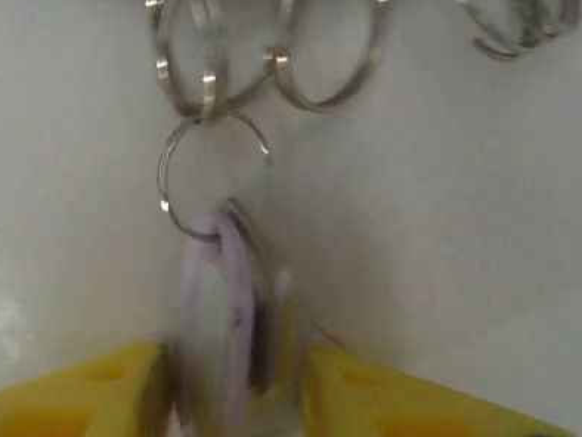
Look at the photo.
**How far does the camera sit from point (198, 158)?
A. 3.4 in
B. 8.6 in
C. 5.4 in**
A. 3.4 in

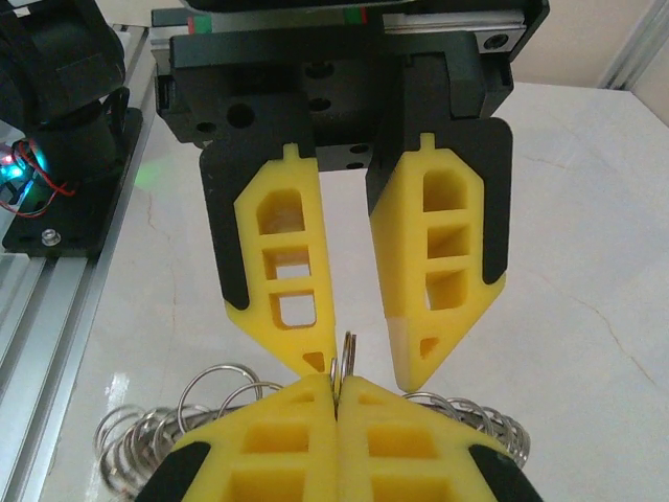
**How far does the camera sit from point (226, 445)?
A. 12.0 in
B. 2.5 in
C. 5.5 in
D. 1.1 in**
B. 2.5 in

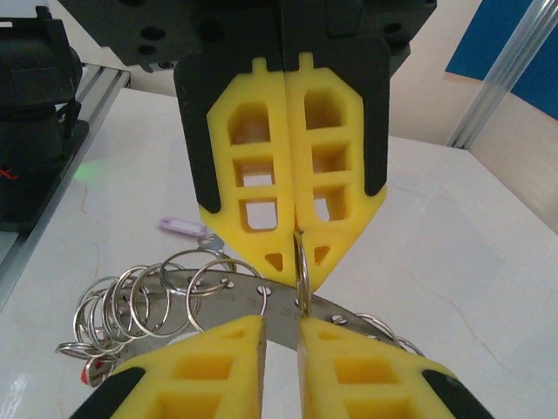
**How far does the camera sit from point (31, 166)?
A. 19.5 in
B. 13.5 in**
B. 13.5 in

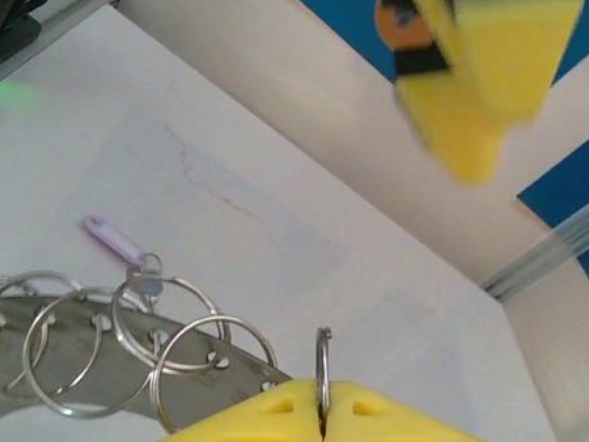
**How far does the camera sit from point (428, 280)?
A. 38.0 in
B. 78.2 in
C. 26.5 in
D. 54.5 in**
C. 26.5 in

